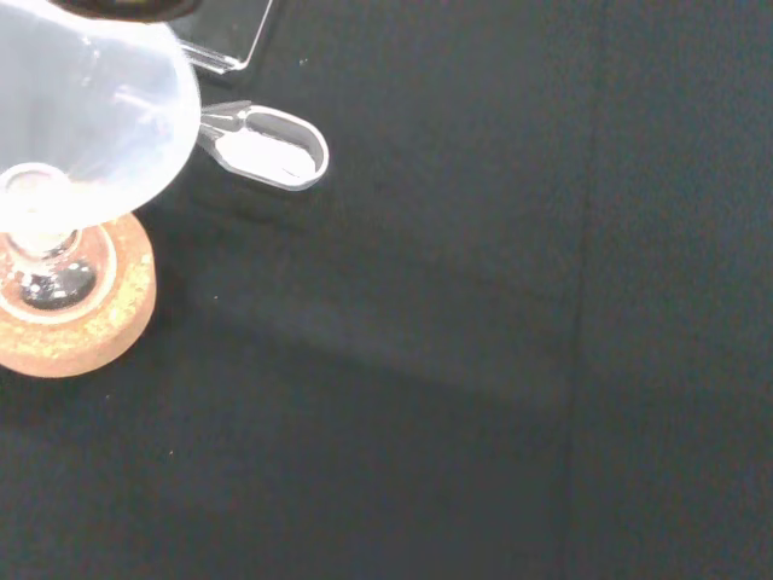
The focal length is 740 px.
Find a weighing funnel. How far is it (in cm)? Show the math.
Position in the image: (267, 146)
Opposite edges: (251, 179), (275, 109)
Size in the image = sqrt((275 - 251)^2 + (179 - 109)^2) = 74 px
Actual size ≈ 4.0 cm
Distance = focal length * actual size / size in the image = 740 * 4.0 / 74 = 40.0 cm
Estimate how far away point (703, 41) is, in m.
0.498
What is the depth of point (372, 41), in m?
0.426
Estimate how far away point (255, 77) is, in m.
0.397
